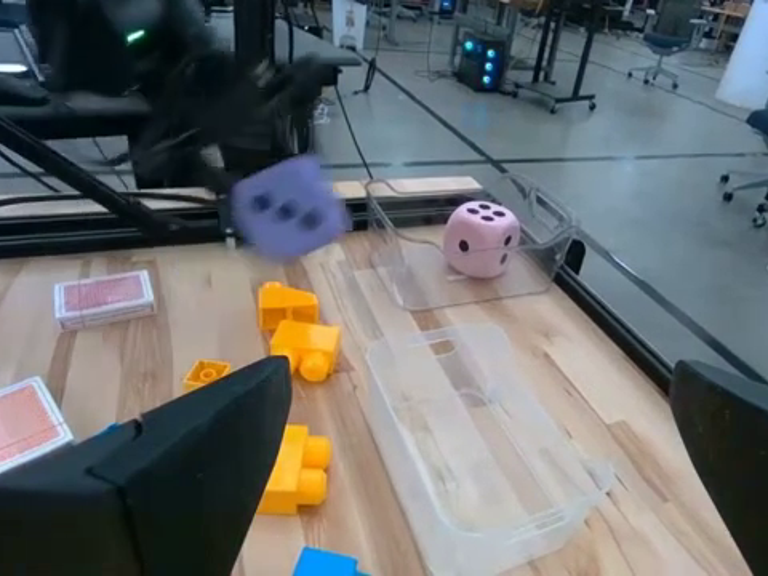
**Question:** distance camera the pink die
Report lengths in meters. Reply in plain English.
**Answer:** Along the camera's viewing axis, the pink die is 0.677 m out.

**Question:** Ignore everything else; how wide is the pink die (meters)? Reply in plain English.
**Answer:** For the pink die, the width is 0.092 m.

